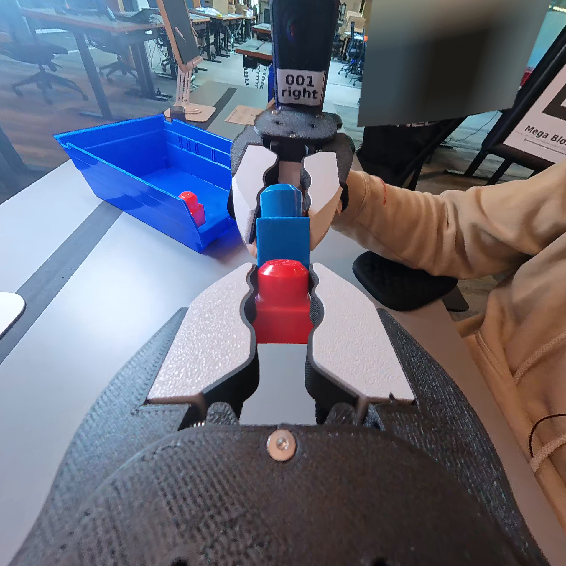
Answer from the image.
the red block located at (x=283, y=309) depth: 4.6 inches
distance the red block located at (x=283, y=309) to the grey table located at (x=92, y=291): 12.8 inches
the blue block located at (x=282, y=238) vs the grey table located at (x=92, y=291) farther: The grey table
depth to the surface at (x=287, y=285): 4.6 inches
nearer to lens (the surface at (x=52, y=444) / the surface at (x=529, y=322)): The surface at (x=52, y=444)
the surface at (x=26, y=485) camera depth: 7.6 inches
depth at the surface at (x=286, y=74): 7.5 inches
